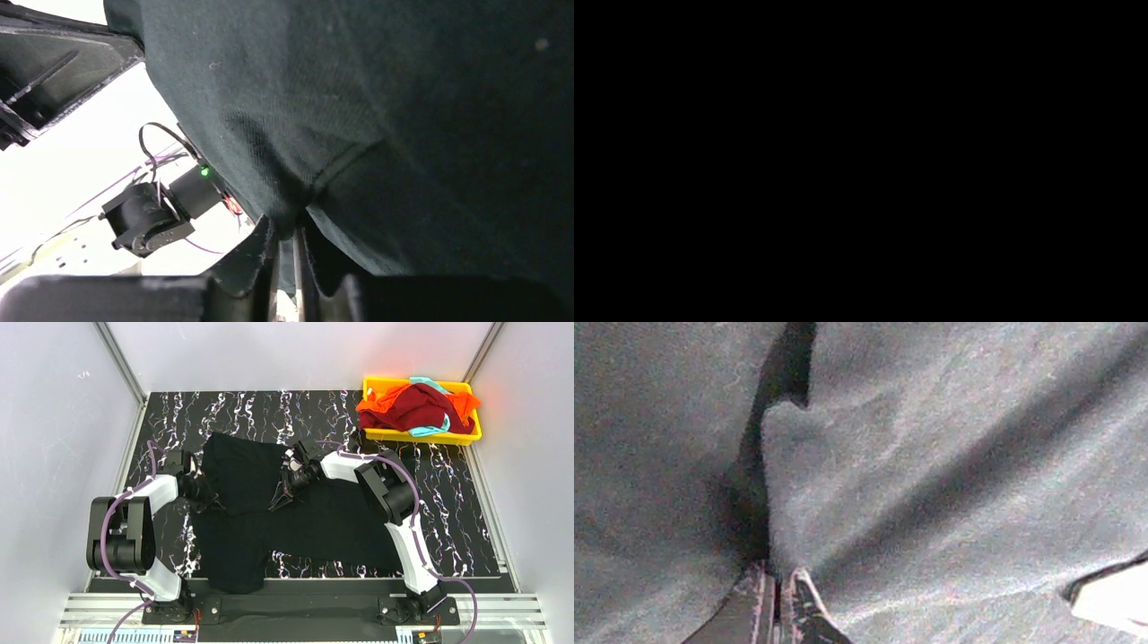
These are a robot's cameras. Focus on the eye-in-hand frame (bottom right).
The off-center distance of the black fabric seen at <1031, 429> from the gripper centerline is 67 millimeters to the right.
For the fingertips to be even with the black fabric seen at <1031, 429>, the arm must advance 43 millimeters.
